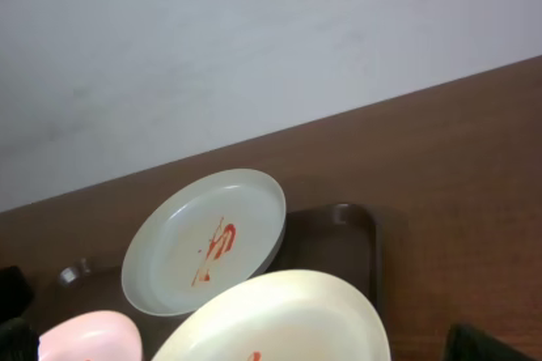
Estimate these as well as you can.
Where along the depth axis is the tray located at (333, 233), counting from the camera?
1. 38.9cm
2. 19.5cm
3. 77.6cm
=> 1
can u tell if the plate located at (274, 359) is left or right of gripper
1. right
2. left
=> 1
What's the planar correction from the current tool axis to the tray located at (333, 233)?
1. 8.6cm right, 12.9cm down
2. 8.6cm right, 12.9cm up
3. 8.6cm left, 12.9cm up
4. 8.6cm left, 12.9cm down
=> 1
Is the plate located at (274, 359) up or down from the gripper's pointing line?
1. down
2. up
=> 1
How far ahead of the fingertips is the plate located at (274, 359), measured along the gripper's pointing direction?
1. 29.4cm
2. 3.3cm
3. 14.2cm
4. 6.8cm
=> 3
